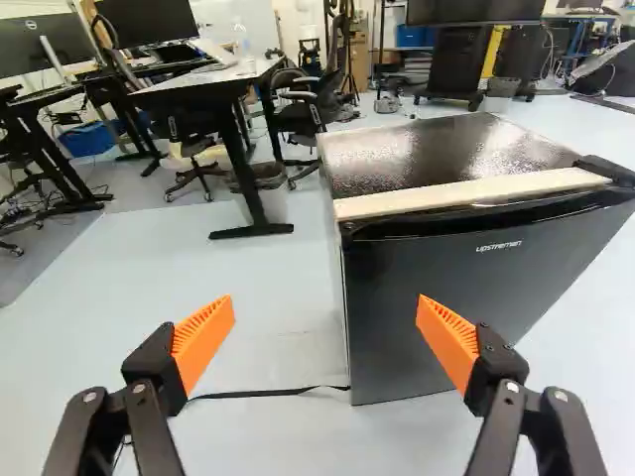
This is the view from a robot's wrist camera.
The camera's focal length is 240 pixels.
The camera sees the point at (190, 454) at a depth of seven hundred fifty-nine millimetres.
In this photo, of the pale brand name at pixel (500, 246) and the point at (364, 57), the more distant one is the point at (364, 57).
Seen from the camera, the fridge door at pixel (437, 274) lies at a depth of three hundred seventy-six millimetres.
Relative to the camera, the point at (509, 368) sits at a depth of one hundred eleven millimetres.
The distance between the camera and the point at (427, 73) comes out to three thousand nine hundred forty-nine millimetres.
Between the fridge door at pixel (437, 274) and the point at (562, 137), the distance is three thousand two hundred seventy-nine millimetres.
